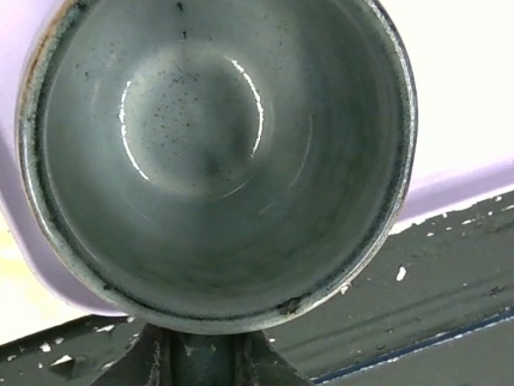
the lavender rectangular tray near (490, 36) side-to-side offset: right 11 centimetres
the lavender rectangular tray near (490, 36) distance to camera: 17 centimetres
the grey-green cup near (218, 120) separation from fingertips: 6 centimetres
